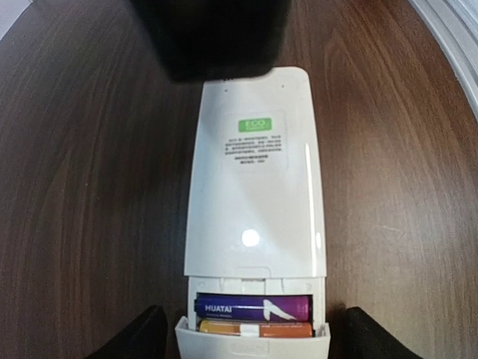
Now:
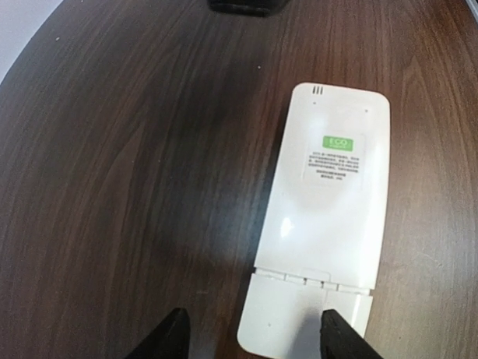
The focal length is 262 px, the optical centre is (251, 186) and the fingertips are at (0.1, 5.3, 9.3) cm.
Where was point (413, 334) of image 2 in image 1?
[391, 317]
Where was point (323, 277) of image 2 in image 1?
[263, 274]
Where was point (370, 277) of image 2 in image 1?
[320, 264]
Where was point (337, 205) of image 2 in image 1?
[263, 190]
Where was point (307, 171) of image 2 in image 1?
[225, 161]
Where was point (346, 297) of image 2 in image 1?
[296, 291]
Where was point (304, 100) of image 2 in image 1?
[215, 90]
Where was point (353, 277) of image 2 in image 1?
[298, 267]
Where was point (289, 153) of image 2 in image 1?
[203, 146]
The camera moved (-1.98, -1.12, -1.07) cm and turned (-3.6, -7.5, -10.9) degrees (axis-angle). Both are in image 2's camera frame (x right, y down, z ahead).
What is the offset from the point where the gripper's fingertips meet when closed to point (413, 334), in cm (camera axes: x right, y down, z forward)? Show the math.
Same point in image 1: (391, 317)
Lens distortion: too large to triangulate
Depth by eye ≈ 10.0 cm
Right of the camera ≈ 8.1 cm
Down from the camera ≈ 7.4 cm
Offset = (right, down, depth) - fingertips = (8.1, 7.4, 10.0) - (0.1, 5.3, 9.3) = (8.0, 2.1, 0.7) cm
Would closing now pinch that exact spot? no
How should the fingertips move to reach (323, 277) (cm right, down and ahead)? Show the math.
Same point in image 1: (263, 274)
Lens distortion: too large to triangulate
Depth by eye ≈ 10.4 cm
Right of the camera ≈ 3.0 cm
Down from the camera ≈ 3.8 cm
Offset = (right, down, depth) - fingertips = (3.0, 3.8, 10.4) - (0.1, 5.3, 9.3) = (2.9, -1.5, 1.1) cm
Would closing now pinch that exact spot? no
